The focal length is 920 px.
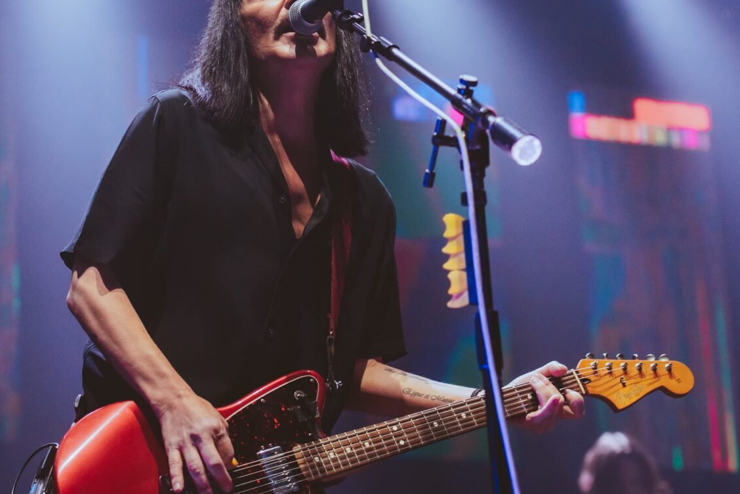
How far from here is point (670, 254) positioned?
22.8 ft

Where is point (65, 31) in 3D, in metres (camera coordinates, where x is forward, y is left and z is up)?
(6.00, 2.02, 1.42)

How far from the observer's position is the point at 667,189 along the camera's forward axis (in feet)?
23.4

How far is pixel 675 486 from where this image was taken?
649cm

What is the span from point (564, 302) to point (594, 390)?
4073mm

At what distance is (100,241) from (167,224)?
195mm

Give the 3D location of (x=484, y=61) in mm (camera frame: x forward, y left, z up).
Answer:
(7164, -891, 1443)

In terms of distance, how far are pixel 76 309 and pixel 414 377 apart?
1023 millimetres

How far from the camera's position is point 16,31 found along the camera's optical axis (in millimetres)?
5859

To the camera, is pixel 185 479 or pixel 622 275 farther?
pixel 622 275

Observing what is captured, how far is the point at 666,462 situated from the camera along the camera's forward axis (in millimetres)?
6529

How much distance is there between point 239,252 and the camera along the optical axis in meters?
2.41

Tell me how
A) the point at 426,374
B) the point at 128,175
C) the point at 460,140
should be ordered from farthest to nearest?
the point at 426,374 → the point at 128,175 → the point at 460,140

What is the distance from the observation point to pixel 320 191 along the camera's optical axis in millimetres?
2699

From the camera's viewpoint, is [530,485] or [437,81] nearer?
[437,81]

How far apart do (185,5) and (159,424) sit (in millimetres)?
4696

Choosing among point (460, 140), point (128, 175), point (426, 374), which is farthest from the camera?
point (426, 374)

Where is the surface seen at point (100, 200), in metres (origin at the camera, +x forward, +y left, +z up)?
(2.31, 0.69, 0.12)

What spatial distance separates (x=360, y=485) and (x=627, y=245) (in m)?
2.70

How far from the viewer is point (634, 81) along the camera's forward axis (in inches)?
293

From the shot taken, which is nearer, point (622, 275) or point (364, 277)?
point (364, 277)

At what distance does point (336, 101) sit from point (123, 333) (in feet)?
3.67

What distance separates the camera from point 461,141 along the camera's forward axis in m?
1.88
